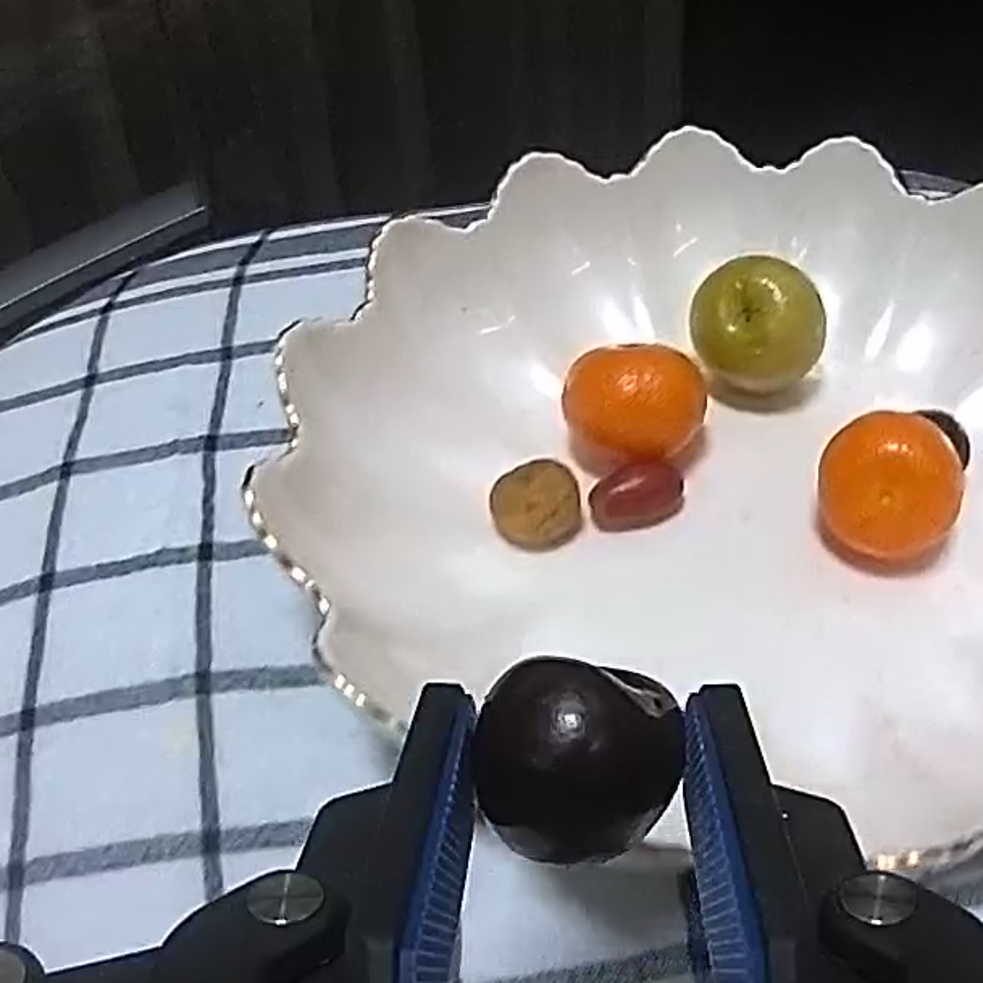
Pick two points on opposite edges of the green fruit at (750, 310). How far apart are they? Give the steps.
Real span ≈ 5.1 cm
Edge pixels: (728, 262), (792, 396)
Apparent span = √((792 − 728)² + (396 − 262)²) = 148 px
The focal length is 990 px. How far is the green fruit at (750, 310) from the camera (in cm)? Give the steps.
Depth = focal length × real span ÷ apparent span = 990 × 5.1 ÷ 148 = 34.1 cm
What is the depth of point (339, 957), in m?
0.075
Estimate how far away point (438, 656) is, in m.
0.262
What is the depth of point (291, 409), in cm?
28.1
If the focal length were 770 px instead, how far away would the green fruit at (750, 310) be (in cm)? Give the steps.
Depth = focal length × real span ÷ apparent span = 770 × 5.1 ÷ 148 = 26.5 cm
